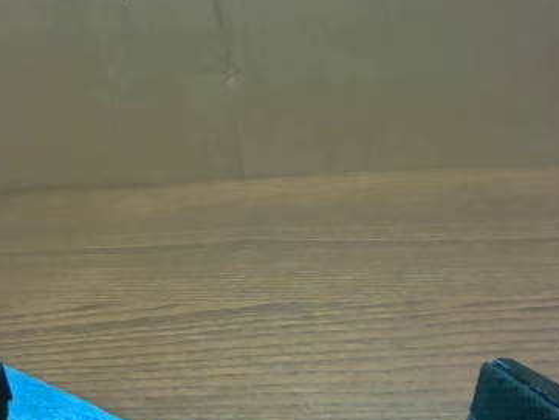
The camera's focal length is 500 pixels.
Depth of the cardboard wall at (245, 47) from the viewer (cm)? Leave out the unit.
55.9
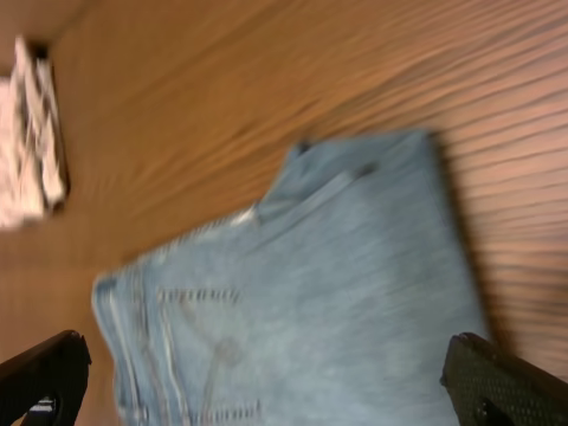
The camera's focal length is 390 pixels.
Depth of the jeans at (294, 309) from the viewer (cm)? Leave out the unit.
26.9
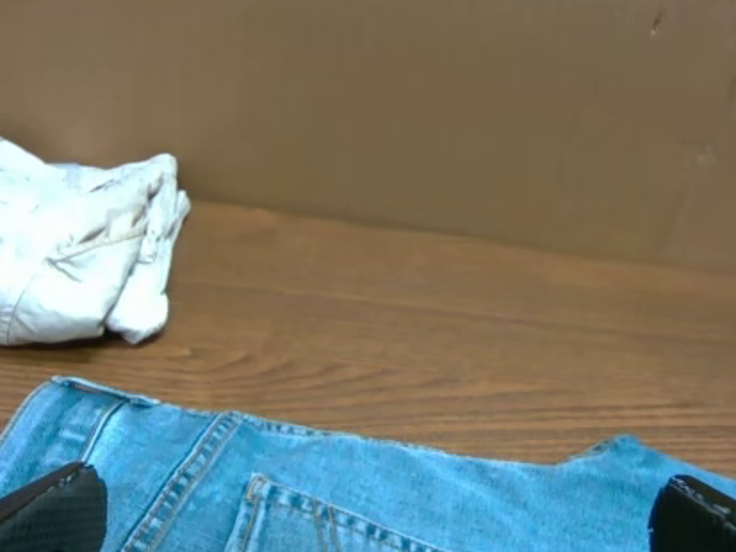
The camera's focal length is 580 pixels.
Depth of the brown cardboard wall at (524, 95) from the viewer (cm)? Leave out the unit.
55.6
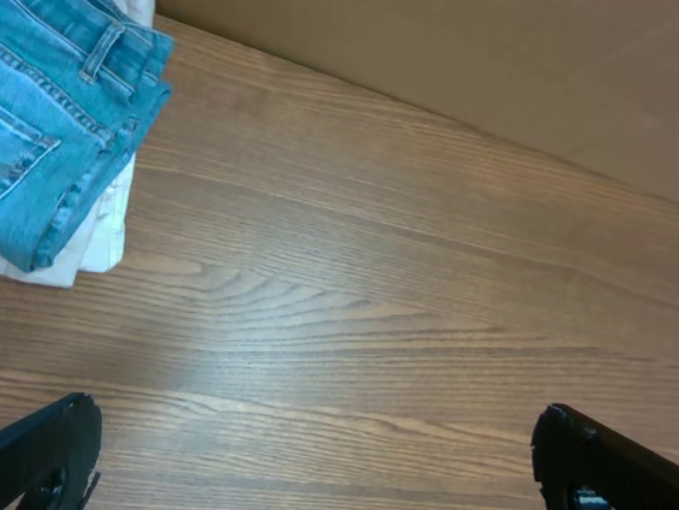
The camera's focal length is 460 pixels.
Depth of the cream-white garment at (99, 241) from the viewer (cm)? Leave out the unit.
39.6
